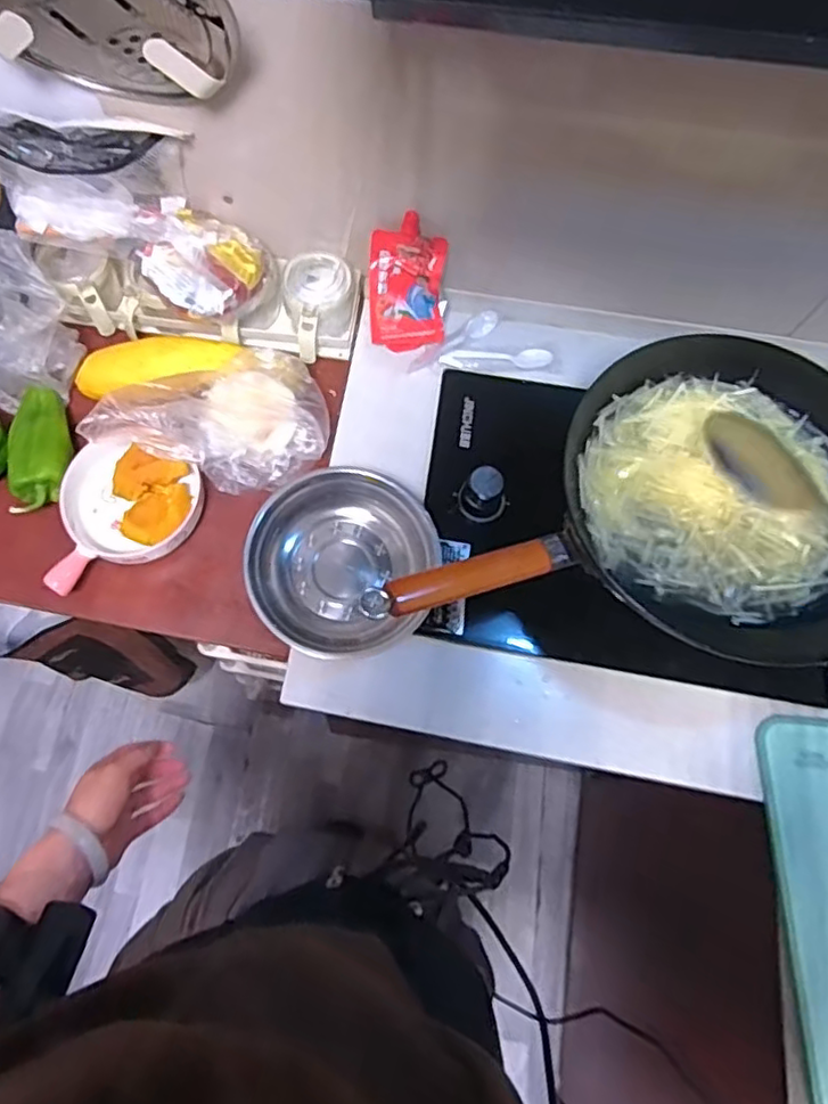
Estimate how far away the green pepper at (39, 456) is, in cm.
77.5
